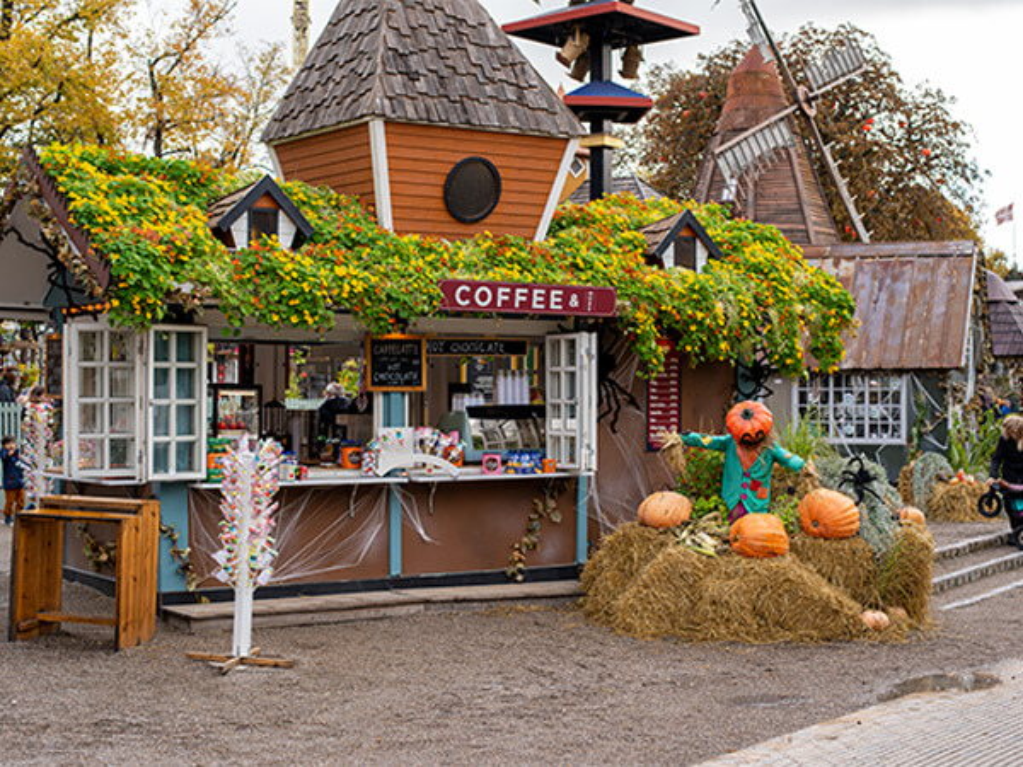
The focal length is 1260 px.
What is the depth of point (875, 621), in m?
9.36
